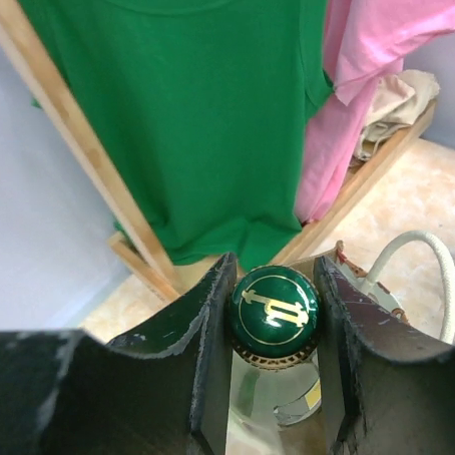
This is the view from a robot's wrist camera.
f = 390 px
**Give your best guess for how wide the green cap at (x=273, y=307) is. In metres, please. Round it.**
0.02

